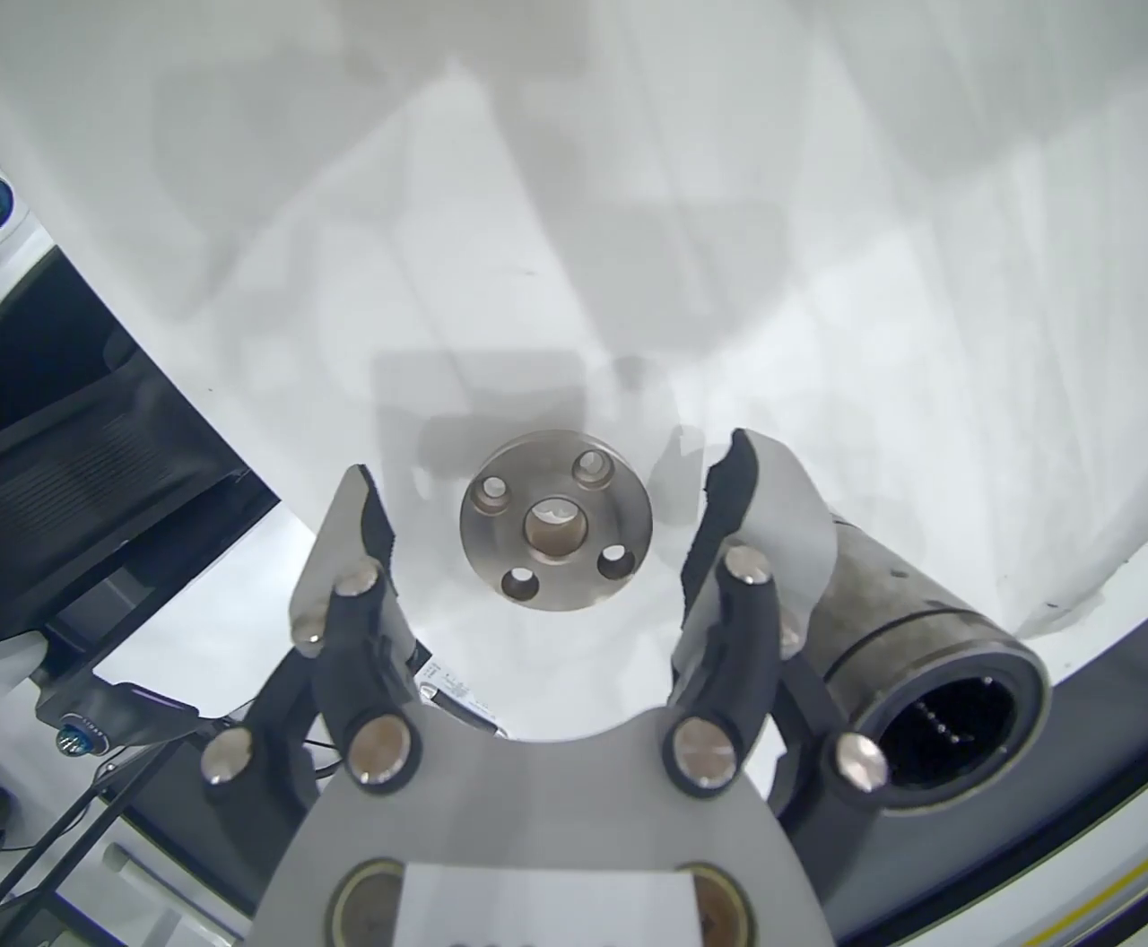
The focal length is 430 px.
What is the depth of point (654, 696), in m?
0.168
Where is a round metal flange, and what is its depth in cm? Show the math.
Location: (555, 522)
Edges: (491, 457), (621, 587)
Size in pixels = sqrt((621 - 491)^2 + (587 - 457)^2) = 184 px
Physical size ≈ 5.1 cm
Depth = focal length * physical size / size in pixels = 430 * 5.1 / 184 = 11.9 cm
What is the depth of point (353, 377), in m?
0.135
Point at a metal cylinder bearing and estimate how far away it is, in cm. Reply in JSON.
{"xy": [931, 667], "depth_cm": 8.0}
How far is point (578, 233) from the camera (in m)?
0.122
